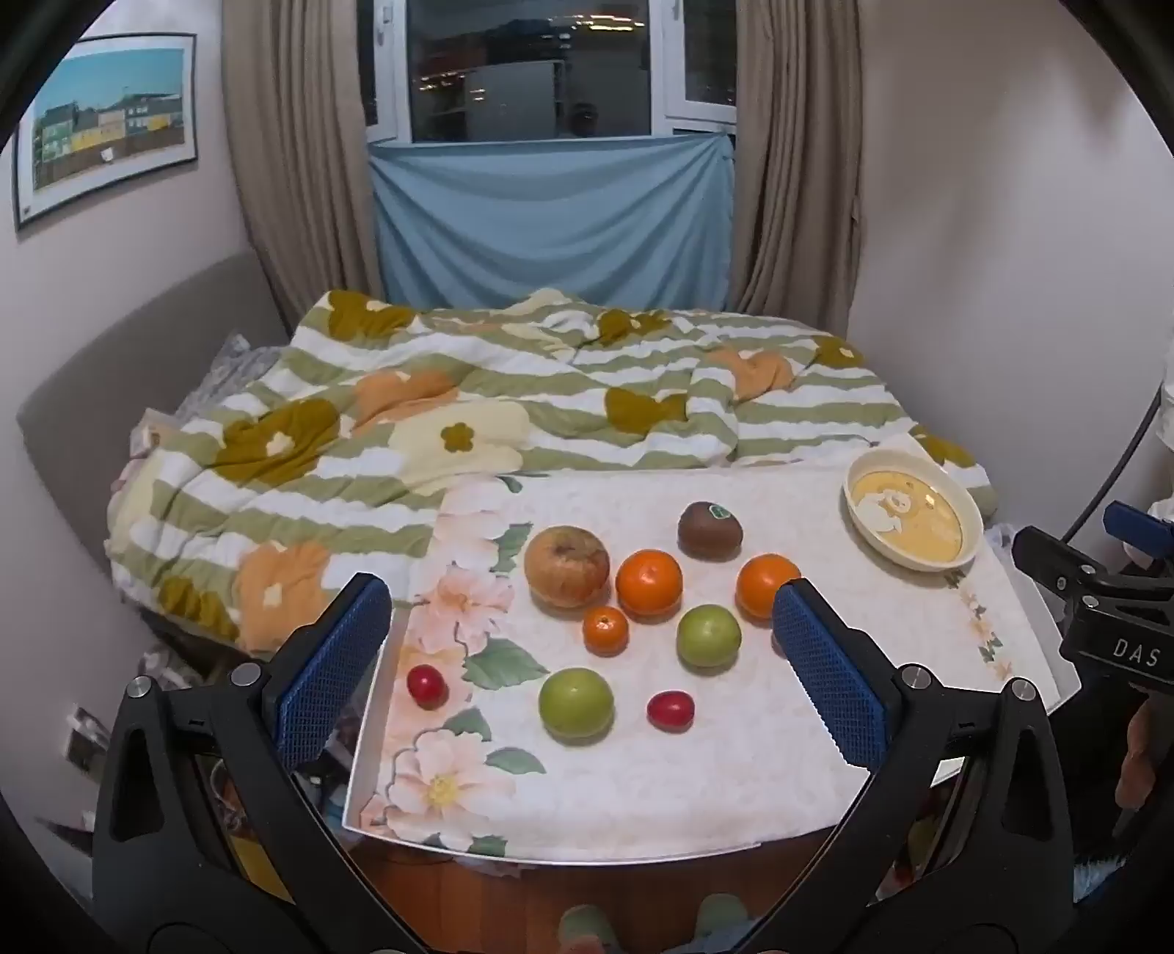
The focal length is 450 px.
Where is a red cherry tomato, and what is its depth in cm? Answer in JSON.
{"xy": [425, 684], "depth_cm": 29.6}
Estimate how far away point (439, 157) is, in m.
1.274
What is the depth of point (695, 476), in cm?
51.6
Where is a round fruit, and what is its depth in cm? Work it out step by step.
Location: (650, 581)
Edges: (615, 583), (682, 583)
Apparent span = 682 − 615 = 67 px
True span ≈ 5.6 cm
Depth = focal length × true span / apparent span = 450 × 5.6 / 67 = 37.6 cm
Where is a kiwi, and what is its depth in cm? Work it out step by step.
Location: (706, 528)
Edges: (710, 502), (710, 559)
Apparent span = 559 − 502 = 57 px
True span ≈ 5.5 cm
Depth = focal length × true span / apparent span = 450 × 5.5 / 57 = 43.4 cm
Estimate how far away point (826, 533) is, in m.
0.430
